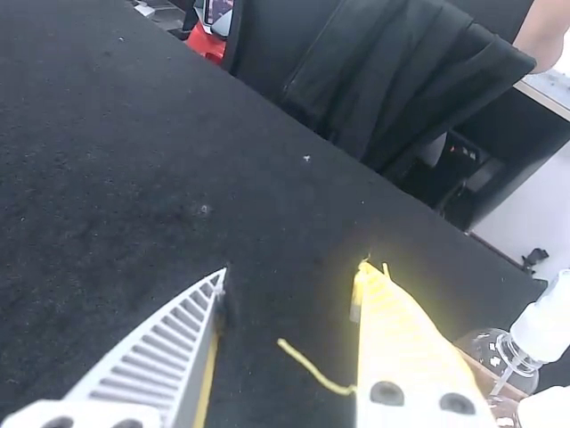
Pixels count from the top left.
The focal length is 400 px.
### Determine whether the dark chair seen at (384, 81) is located at a distance greater than 100 centimeters from the camera. True or false?
false

### Determine the distance from the point at (314, 255) to the dark chair seen at (384, 81).
30.5 centimeters

### nearer the camera? the point at (222, 176) or the point at (464, 20)
the point at (222, 176)

### Quick one: depth of the point at (118, 279)?
25.7 centimeters

### Looking at this photo, would you say the point at (314, 255) is nearer to the camera than the point at (74, 208)? True or false?
false

### What's the spatial distance between the point at (14, 390) and the point at (222, 176)?
22.1 centimeters

